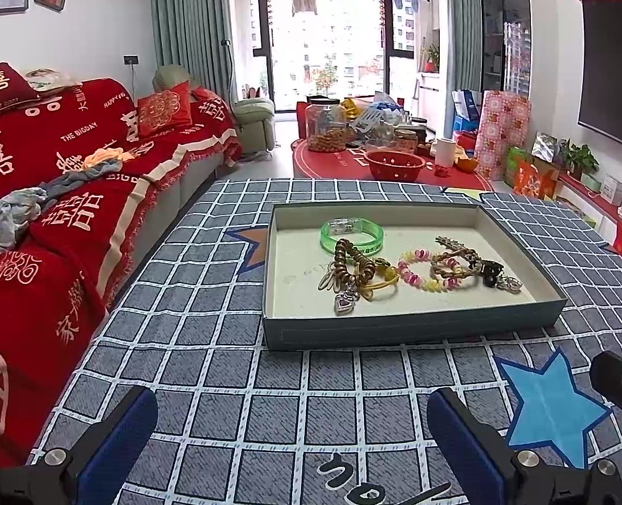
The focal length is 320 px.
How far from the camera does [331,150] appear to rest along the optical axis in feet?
4.060

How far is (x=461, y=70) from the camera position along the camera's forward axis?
279.7 cm

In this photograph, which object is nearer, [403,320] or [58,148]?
[403,320]

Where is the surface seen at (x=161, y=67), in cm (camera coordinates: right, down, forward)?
(-120.8, -161.3, 220.1)

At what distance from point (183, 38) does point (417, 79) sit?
3205mm

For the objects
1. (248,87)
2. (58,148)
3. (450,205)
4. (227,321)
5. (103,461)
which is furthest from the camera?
(248,87)

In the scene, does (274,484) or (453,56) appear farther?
(453,56)

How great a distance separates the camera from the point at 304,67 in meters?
4.159

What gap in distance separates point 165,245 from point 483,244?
0.419 metres

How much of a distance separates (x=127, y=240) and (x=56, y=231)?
0.262 metres

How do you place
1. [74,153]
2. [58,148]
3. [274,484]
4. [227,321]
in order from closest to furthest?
[274,484] < [227,321] < [58,148] < [74,153]

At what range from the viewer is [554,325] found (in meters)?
0.259

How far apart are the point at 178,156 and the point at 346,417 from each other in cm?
152.5

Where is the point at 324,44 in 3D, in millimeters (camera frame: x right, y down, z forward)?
(241, -3001, 3936)

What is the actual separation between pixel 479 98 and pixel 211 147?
2.590m

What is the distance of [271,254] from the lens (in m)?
0.328

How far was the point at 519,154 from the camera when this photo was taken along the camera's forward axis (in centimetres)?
213.2

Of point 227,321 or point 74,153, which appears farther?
point 74,153

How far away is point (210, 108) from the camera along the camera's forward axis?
200.4 cm

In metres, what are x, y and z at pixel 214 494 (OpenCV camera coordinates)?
(-0.056, 0.141, 0.145)

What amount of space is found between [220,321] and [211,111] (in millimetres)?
2101

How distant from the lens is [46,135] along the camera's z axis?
1111 mm

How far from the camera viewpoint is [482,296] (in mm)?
296
